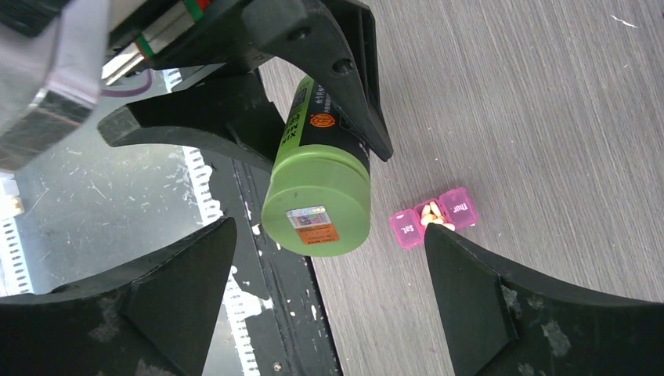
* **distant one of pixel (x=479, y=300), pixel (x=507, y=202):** pixel (x=507, y=202)
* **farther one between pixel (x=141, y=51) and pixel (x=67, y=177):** pixel (x=67, y=177)
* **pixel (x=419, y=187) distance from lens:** 14.9 inches
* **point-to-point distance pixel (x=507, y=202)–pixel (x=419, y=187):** 3.6 inches
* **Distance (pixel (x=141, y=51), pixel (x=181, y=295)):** 3.2 inches
